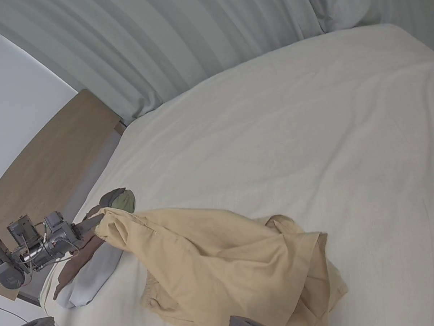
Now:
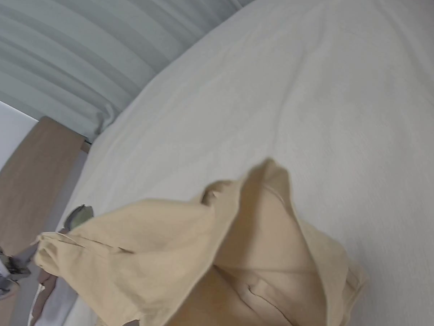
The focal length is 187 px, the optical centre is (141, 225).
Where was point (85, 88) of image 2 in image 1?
[134, 72]
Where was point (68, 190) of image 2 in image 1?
[97, 166]
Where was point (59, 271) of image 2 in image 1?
[127, 246]
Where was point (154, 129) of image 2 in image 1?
[208, 138]
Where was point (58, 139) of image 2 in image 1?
[95, 115]
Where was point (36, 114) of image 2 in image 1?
[78, 85]
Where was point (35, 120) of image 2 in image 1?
[75, 91]
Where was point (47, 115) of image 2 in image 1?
[87, 88]
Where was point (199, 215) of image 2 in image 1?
[268, 235]
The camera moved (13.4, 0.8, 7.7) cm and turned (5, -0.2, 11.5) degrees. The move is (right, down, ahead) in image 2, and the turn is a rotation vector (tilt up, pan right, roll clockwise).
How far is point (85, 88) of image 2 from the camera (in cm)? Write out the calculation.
In image 1: (134, 72)
Lens distortion: too large to triangulate
Depth by eye ≈ 106.4 cm
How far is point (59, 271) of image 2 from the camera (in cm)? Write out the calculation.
In image 1: (127, 246)
Lens distortion: too large to triangulate
Depth by eye ≈ 31.1 cm
